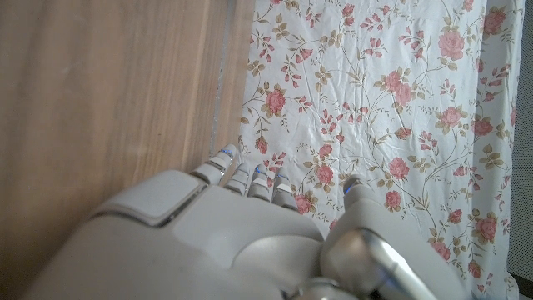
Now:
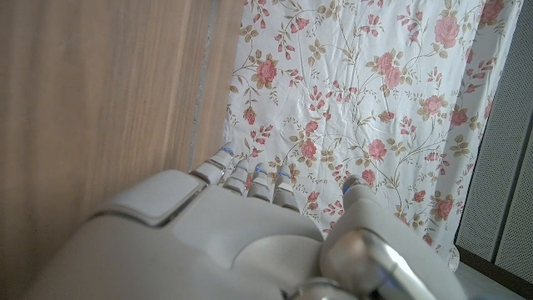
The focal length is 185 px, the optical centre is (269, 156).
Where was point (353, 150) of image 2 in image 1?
[373, 171]
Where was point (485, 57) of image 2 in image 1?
[497, 64]
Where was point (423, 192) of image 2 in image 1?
[459, 211]
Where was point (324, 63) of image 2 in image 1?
[331, 87]
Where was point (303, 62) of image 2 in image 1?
[311, 88]
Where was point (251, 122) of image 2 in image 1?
[263, 152]
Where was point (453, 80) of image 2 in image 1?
[468, 90]
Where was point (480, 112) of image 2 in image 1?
[505, 119]
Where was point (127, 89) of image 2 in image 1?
[141, 120]
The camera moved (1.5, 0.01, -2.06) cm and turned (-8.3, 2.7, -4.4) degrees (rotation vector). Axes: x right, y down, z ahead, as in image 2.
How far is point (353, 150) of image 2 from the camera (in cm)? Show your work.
Match in image 1: (373, 171)
Lens distortion: small
With the camera's turn undone = (373, 171) rotated by (8.3, -2.7, 4.4) degrees = (361, 152)
Parallax in x = 361 - 353 = 8 px, too small to triangulate
Depth by eye ≈ 58.9 cm
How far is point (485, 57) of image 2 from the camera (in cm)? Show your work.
Match in image 1: (497, 64)
Lens distortion: small, but non-square pixels can throw off triangulation
Depth by eye ≈ 58.3 cm
